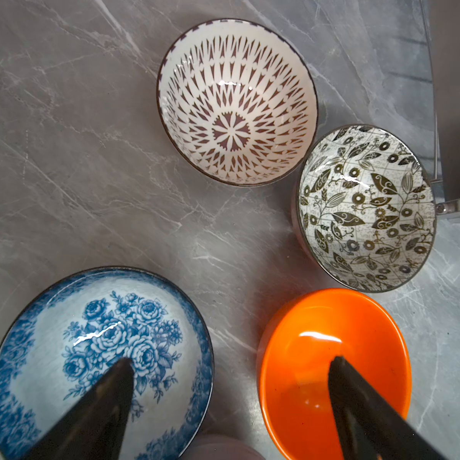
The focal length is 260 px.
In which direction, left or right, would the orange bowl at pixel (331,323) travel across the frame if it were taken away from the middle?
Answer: right
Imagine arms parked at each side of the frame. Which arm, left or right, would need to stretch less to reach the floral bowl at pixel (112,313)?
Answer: left
